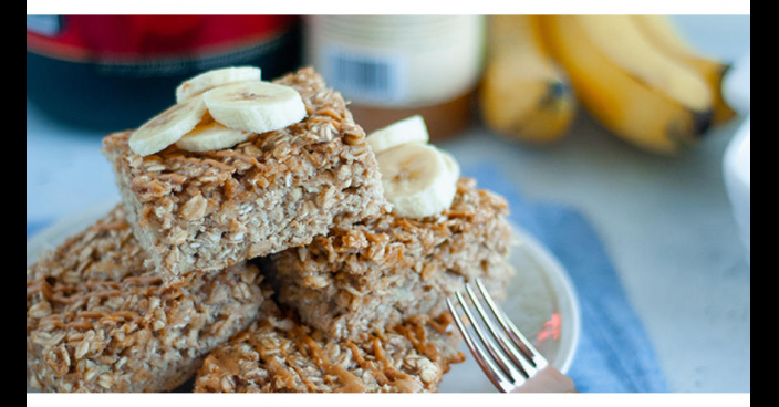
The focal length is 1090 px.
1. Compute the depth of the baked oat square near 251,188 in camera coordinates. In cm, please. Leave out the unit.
33.2
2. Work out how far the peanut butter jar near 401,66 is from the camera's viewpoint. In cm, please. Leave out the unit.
48.1
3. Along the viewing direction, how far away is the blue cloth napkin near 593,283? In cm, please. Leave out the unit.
42.5
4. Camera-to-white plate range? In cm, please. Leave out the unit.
38.8
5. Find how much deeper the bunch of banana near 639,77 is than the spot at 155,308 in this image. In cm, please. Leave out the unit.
12.9
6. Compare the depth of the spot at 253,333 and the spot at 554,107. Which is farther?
spot at 554,107
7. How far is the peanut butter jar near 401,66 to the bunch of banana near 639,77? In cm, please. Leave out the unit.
10.4
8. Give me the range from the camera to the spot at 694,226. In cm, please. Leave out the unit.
46.2
